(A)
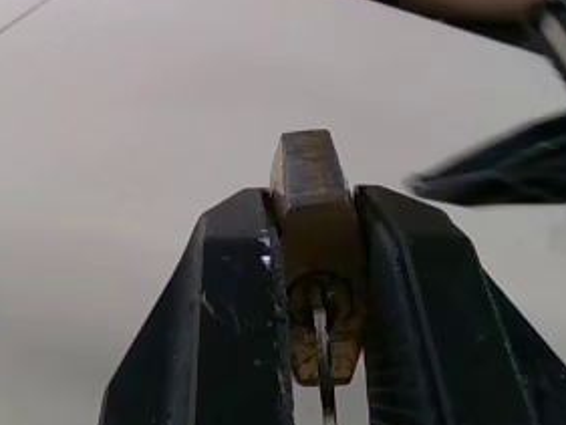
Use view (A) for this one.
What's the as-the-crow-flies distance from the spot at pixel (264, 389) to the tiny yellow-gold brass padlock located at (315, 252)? Approximately 2.9 centimeters.
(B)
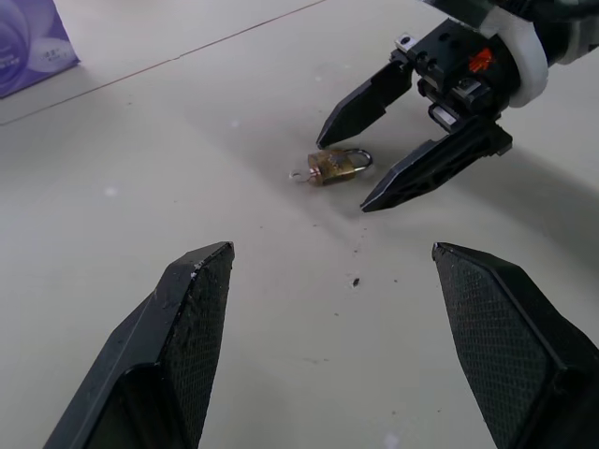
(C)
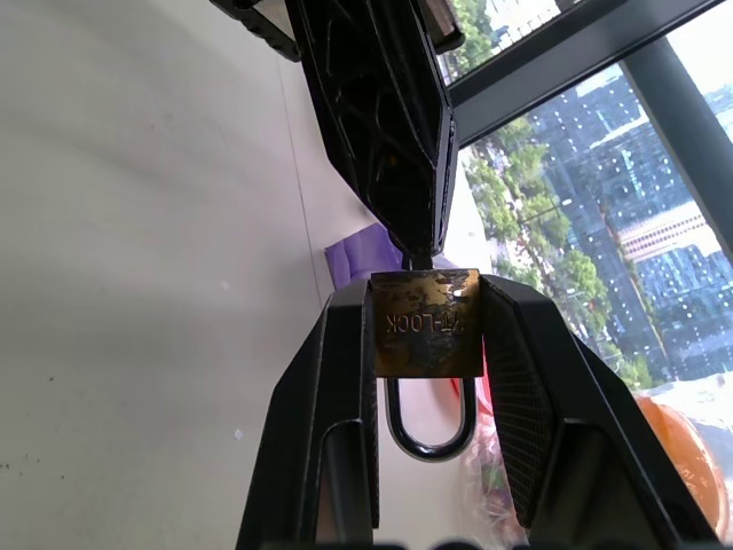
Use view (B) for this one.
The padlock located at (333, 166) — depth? That's 22.7 centimeters.
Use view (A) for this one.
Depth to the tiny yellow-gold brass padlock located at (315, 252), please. Estimated at 9.1 centimeters.
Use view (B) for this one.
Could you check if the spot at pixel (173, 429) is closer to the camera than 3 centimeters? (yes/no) No.
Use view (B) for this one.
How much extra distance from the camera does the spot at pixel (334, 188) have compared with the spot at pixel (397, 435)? By about 8.9 centimeters.
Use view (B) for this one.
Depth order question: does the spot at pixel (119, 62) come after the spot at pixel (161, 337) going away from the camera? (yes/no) Yes.
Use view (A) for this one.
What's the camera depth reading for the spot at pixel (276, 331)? The spot at pixel (276, 331) sits about 6.9 centimeters away.
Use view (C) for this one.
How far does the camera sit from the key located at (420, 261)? 10.7 centimeters, roughly.
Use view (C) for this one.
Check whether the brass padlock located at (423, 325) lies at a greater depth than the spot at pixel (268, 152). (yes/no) No.
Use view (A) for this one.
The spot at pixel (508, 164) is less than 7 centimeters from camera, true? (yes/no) No.
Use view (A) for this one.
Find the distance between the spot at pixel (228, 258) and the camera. The spot at pixel (228, 258) sits about 7.8 centimeters away.
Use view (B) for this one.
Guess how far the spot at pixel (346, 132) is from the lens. Around 23.8 centimeters.
